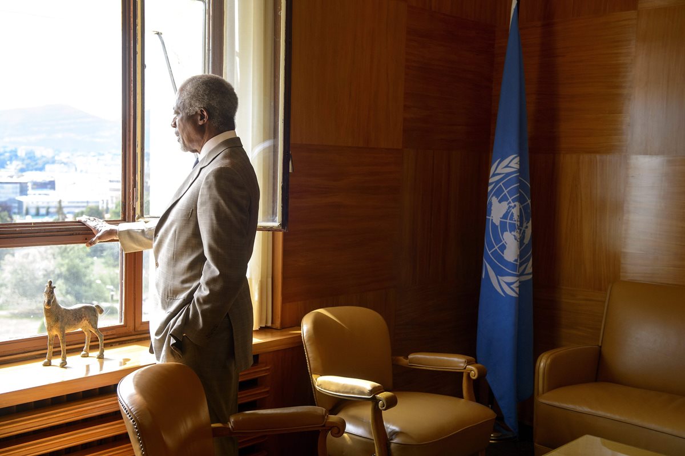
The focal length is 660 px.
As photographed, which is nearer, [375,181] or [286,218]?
[286,218]

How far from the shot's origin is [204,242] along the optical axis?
2.00 meters

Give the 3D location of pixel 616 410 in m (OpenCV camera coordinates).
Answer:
(1.15, 0.77, 2.80)

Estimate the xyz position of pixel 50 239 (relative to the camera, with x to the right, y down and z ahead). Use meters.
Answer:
(-1.06, 0.04, 2.41)

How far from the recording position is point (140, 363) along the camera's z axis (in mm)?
2408

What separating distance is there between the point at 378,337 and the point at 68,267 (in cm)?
134

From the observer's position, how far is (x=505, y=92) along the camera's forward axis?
11.9ft

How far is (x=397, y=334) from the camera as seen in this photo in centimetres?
356

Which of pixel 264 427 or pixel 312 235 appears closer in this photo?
pixel 264 427

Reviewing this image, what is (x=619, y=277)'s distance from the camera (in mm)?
3572

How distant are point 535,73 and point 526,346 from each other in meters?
1.56

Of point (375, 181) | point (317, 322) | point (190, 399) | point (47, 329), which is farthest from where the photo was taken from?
point (375, 181)

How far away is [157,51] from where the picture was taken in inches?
98.7

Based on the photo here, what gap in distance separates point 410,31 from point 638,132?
4.29 ft

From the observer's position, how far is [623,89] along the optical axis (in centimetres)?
352

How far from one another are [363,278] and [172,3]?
5.14 ft

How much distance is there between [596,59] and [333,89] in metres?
1.54

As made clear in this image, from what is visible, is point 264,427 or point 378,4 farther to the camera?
point 378,4

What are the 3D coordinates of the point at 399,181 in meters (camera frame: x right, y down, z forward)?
(0.30, -0.24, 3.49)

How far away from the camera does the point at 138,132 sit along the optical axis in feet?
7.89

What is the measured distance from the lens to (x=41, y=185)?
2.40 meters

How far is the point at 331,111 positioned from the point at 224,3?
2.42 ft

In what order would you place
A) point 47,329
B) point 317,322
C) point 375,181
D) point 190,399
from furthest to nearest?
1. point 375,181
2. point 317,322
3. point 47,329
4. point 190,399
